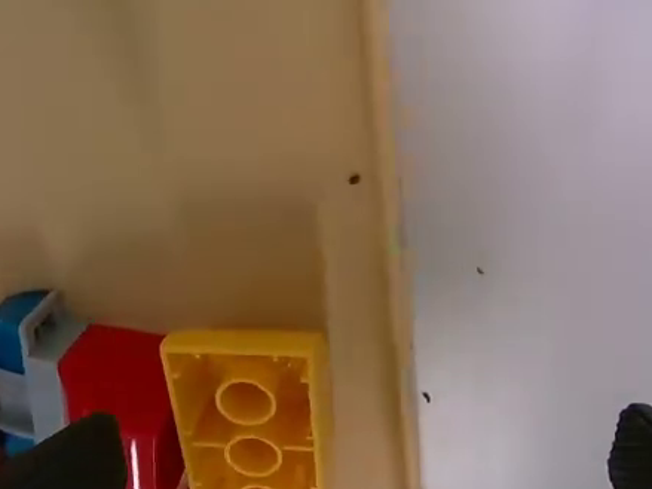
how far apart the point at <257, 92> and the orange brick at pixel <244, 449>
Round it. 8 cm.
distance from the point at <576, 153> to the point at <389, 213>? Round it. 4 cm.
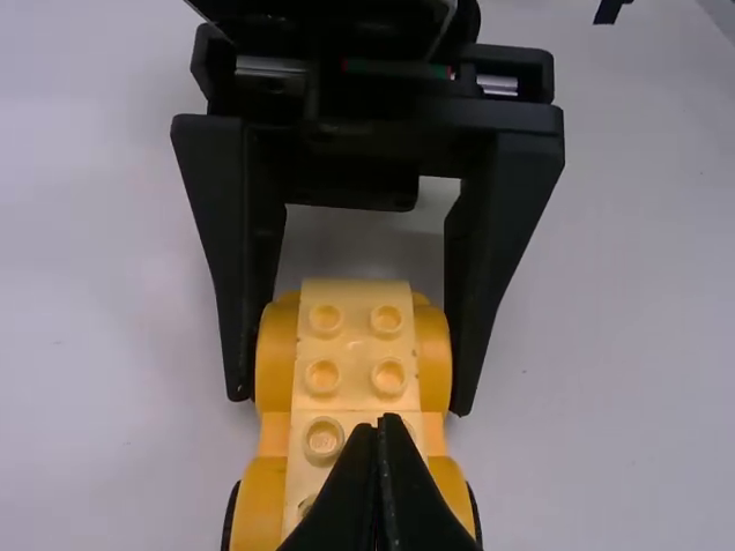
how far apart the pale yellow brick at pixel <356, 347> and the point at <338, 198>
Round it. 6 cm.
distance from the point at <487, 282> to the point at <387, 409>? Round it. 4 cm.
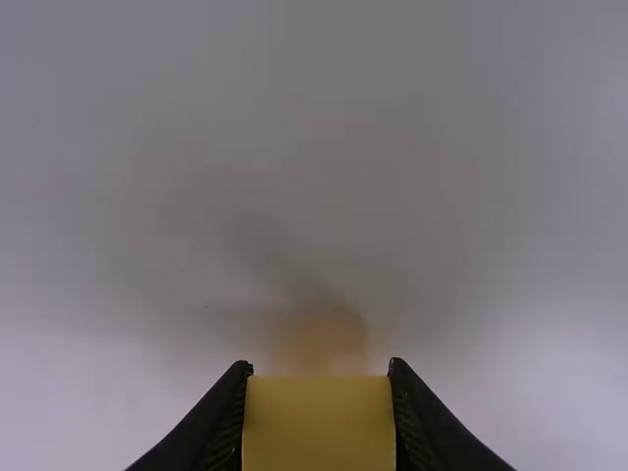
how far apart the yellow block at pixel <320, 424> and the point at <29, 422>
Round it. 13 cm.
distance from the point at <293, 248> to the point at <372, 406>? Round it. 4 cm.
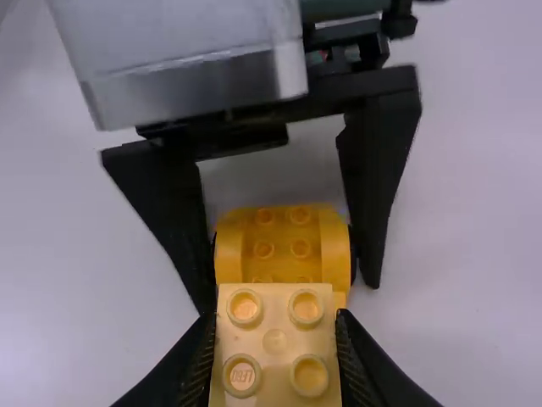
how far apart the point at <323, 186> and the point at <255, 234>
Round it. 6 cm.
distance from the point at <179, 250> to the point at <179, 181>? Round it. 3 cm.
